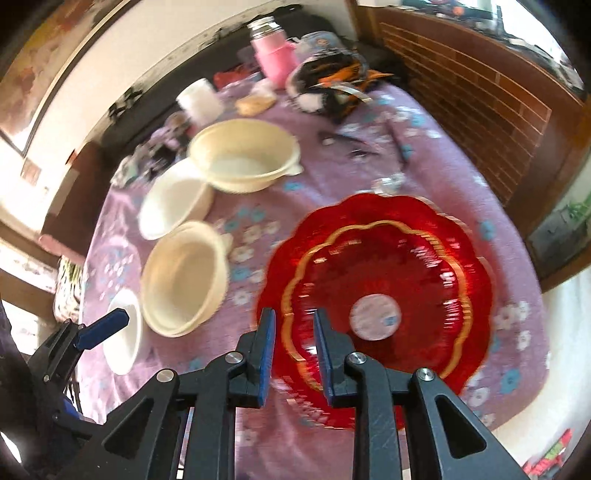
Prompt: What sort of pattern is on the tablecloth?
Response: small flowers and dots

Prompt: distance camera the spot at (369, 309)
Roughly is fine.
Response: It's about 20 centimeters away.

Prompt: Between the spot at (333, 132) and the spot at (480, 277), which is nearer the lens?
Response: The spot at (480, 277) is closest.

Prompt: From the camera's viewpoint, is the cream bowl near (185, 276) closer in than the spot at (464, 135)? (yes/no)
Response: Yes.

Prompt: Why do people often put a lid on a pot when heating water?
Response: A lid traps heat and steam, so the water boils sooner.

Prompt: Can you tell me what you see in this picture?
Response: Your dark gripper jaws are in front of a table with a patterned purple cloth, holding red plates with gold trim, several white and cream bowls, and a pile of assorted items at the far end.

